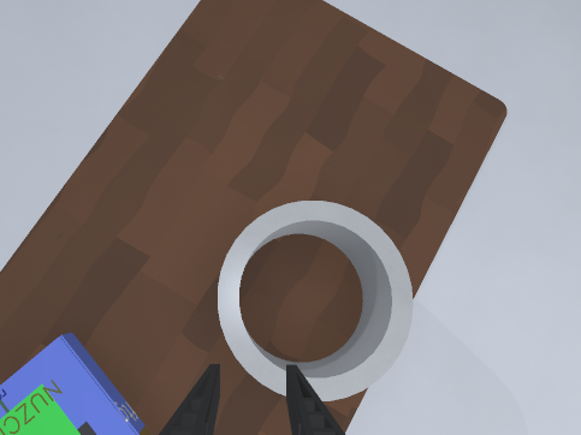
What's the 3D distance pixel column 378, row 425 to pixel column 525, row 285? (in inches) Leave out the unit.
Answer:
5.0
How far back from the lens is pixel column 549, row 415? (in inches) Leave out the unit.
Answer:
10.5
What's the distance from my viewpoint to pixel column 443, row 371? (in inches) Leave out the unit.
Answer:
10.4
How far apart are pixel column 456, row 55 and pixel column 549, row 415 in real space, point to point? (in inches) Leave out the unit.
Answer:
9.2
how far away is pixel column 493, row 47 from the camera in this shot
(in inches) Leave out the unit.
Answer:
12.2
